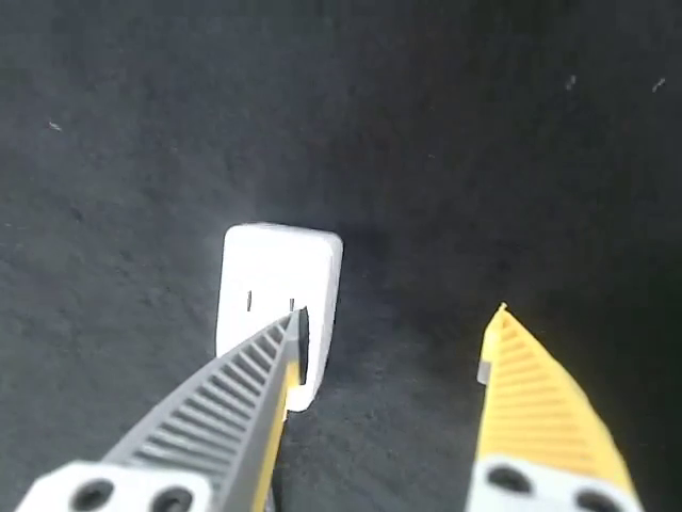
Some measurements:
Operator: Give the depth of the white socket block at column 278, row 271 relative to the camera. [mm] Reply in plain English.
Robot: Looking through the camera, the white socket block at column 278, row 271 is about 137 millimeters away.
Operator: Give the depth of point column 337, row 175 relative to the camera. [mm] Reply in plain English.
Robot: Looking through the camera, point column 337, row 175 is about 145 millimeters away.
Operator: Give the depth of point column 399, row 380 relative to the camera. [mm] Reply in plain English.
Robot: Looking through the camera, point column 399, row 380 is about 149 millimeters away.
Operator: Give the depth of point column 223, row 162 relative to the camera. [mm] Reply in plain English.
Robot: Looking through the camera, point column 223, row 162 is about 151 millimeters away.
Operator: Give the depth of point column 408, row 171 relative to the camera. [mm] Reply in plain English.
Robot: Looking through the camera, point column 408, row 171 is about 141 millimeters away.
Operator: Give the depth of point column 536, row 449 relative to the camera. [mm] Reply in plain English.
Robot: Looking through the camera, point column 536, row 449 is about 89 millimeters away.
